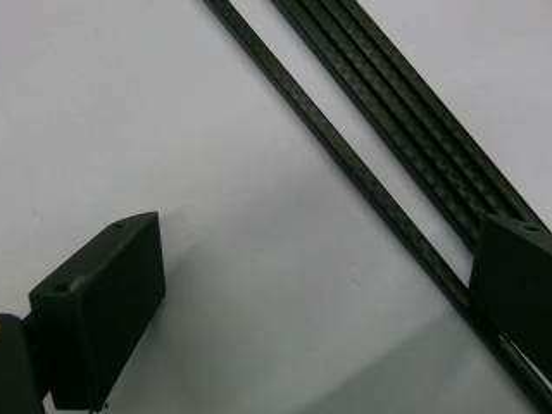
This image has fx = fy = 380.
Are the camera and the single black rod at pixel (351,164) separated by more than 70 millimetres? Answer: Yep.
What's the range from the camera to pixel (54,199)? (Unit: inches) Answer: 4 inches.
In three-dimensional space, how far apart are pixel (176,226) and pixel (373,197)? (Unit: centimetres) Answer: 6 centimetres.
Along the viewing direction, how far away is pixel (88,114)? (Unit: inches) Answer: 5 inches.
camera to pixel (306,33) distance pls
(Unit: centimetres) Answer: 13 centimetres.
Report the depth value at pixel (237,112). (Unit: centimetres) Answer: 12 centimetres.
